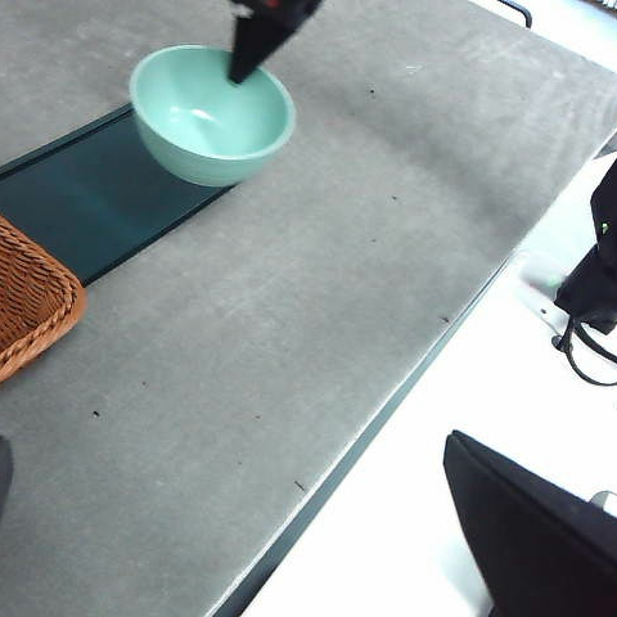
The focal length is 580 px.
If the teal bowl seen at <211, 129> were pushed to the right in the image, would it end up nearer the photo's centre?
Yes
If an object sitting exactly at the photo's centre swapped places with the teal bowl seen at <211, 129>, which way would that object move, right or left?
Left
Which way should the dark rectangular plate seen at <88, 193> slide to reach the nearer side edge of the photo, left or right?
Left
